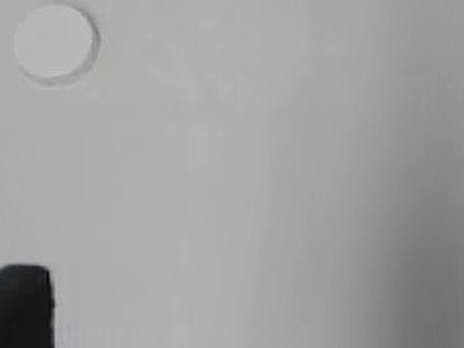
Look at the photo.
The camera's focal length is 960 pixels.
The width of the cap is 43 millimeters.
